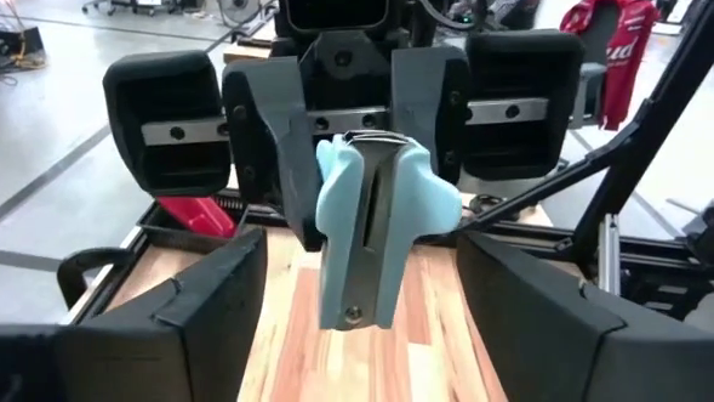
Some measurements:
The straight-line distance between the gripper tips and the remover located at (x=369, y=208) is 0.020 m.
